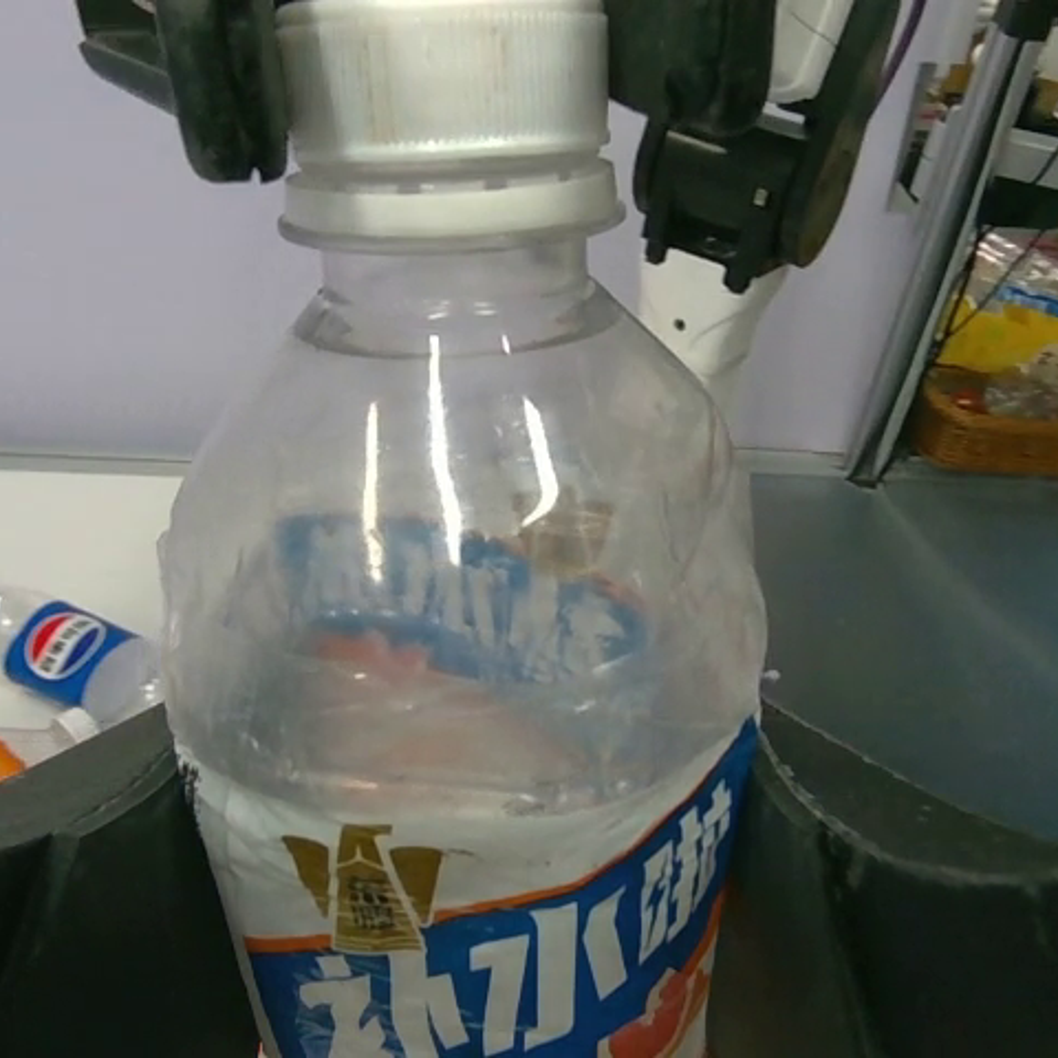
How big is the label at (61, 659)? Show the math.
Real size ≈ 6.1 cm
Opposite edges: (43, 695), (85, 613)
Size in the image = sqrt((85 - 43)^2 + (695 - 613)^2) = 92 px
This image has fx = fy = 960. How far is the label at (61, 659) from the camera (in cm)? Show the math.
Distance = focal length * real size / size in the image = 960 * 6.1 / 92 = 63.7 cm
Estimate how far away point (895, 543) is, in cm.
84.0
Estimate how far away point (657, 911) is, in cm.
8.8
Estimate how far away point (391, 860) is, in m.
0.079
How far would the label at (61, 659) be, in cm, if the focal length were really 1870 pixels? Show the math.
Distance = focal length * real size / size in the image = 1870 * 6.1 / 92 = 124.0 cm
